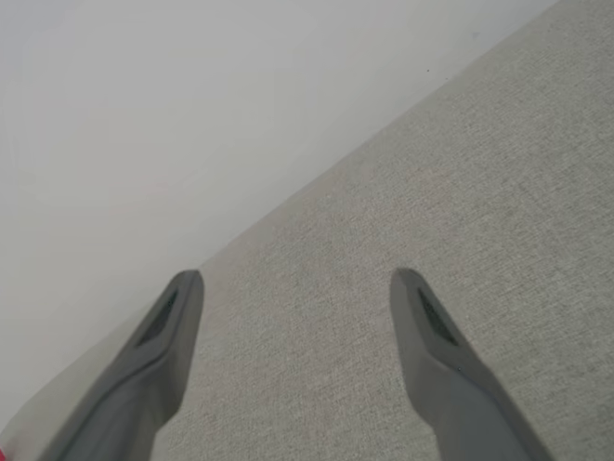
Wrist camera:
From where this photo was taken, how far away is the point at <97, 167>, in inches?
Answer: That's 24.1 inches.
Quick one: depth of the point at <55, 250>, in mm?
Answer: Approximately 687 millimetres.
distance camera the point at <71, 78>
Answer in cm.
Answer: It's roughly 54.2 centimetres from the lens.
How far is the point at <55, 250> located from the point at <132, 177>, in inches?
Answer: Roughly 7.4 inches in a straight line.
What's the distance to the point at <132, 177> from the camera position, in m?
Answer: Roughly 0.624 metres.
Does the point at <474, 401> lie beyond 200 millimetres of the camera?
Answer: No
